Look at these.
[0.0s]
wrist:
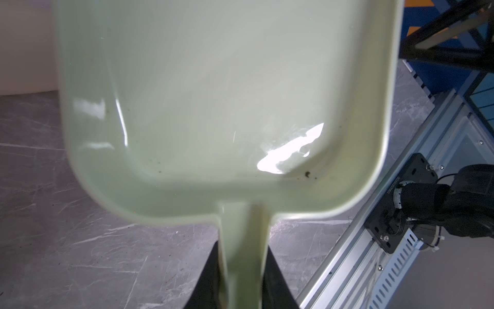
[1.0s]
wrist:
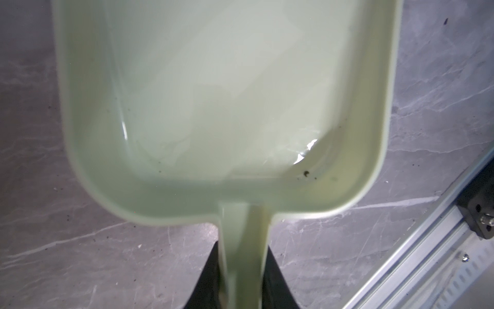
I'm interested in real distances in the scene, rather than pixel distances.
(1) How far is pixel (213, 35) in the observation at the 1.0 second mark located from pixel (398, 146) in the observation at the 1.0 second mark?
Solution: 190 mm
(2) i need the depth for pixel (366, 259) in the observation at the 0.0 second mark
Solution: 315 mm
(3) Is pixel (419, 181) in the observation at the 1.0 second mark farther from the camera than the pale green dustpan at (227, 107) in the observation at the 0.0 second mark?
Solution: Yep
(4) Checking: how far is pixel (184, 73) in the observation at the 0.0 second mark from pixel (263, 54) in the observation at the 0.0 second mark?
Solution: 39 mm
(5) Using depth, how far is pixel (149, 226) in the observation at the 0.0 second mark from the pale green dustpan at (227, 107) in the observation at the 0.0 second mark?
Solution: 231 mm
